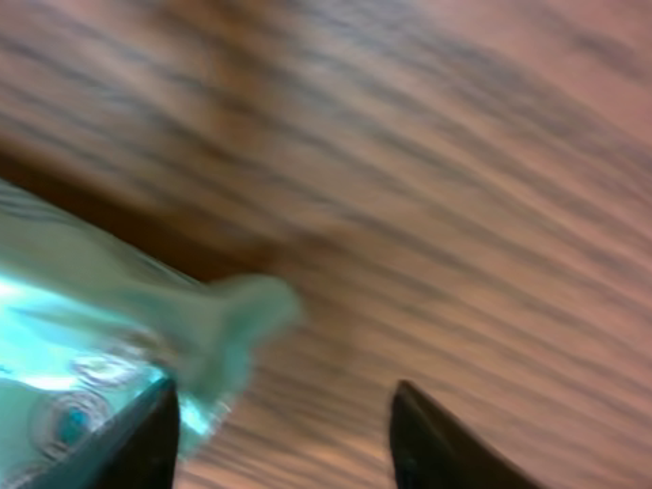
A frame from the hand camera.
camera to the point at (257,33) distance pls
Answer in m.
0.082m
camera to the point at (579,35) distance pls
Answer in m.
0.096m
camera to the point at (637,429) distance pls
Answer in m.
0.157m
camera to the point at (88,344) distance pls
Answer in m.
0.093m
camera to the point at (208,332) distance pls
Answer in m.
0.101m
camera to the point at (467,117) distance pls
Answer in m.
0.099m
